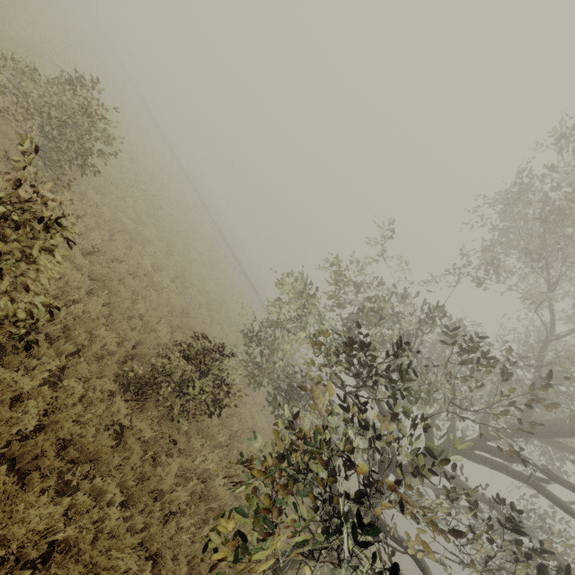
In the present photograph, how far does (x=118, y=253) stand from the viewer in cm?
1034

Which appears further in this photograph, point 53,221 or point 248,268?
point 248,268

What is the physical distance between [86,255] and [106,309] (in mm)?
2458

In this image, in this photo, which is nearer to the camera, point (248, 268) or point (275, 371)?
point (275, 371)

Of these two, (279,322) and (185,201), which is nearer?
(279,322)

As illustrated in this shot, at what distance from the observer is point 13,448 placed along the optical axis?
4488mm

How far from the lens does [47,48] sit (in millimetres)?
14242

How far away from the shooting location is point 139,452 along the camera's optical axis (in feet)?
19.7

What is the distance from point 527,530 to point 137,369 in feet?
35.0

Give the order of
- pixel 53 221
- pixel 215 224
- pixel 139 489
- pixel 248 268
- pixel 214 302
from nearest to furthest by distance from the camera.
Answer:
pixel 53 221 < pixel 139 489 < pixel 214 302 < pixel 215 224 < pixel 248 268

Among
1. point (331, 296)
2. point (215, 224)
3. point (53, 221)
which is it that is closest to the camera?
point (53, 221)

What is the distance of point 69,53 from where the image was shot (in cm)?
1759

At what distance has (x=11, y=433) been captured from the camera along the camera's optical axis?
4.33 meters

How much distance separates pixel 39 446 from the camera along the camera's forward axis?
4496mm

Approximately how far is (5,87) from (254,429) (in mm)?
14140

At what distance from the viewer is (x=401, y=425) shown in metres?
4.80

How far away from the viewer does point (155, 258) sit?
44.0 feet

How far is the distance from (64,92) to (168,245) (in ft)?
28.4

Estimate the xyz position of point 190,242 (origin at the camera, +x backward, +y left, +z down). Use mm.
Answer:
(-19859, 6672, -3134)

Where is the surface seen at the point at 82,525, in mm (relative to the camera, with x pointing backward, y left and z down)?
(-4449, 3177, 3678)
